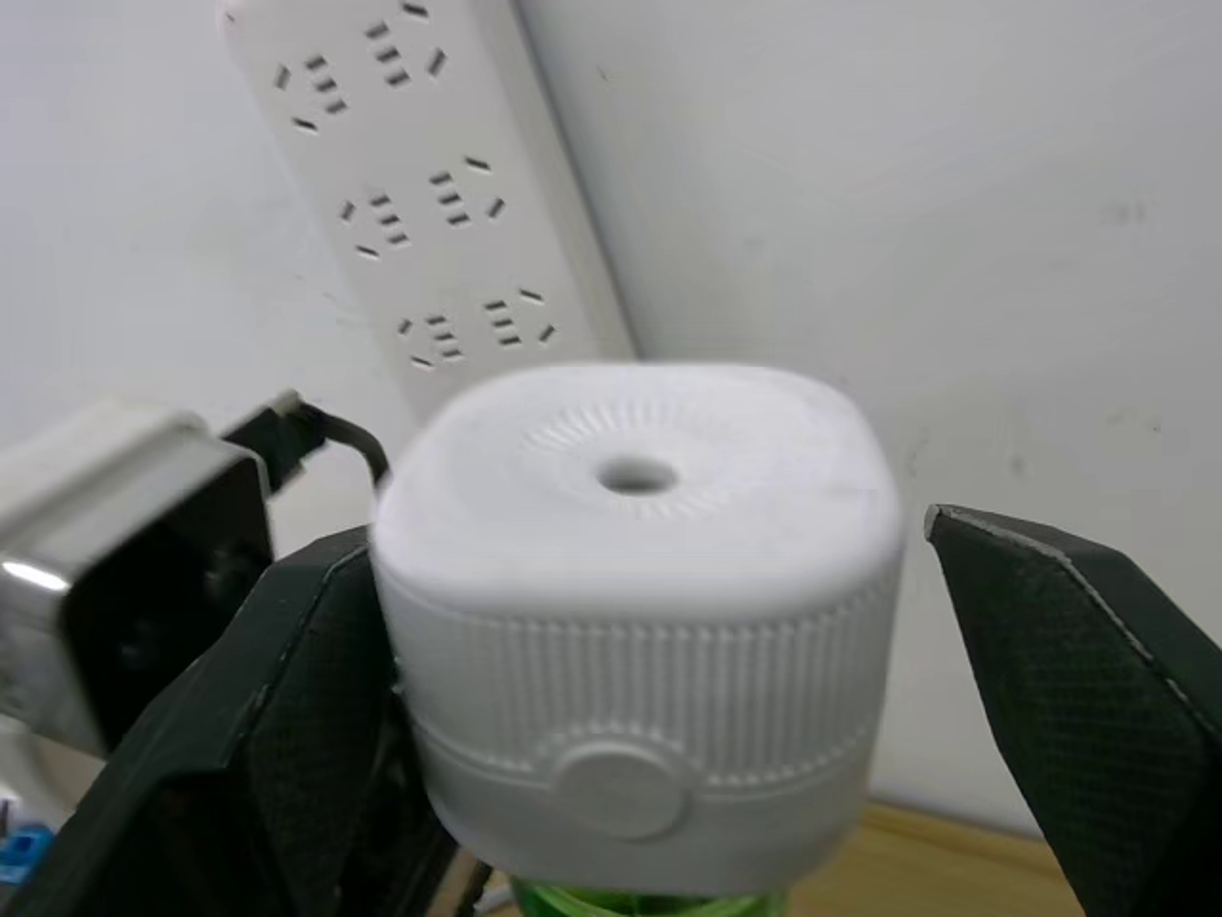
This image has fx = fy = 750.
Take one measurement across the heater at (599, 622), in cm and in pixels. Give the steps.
Real size ≈ 5.3 cm
Endpoints: (382, 605), (890, 645)
Size in the image = √((890 - 382)² + (645 - 605)²) = 510 px
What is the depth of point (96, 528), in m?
0.099
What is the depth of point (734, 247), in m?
0.227
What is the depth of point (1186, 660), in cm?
6.2
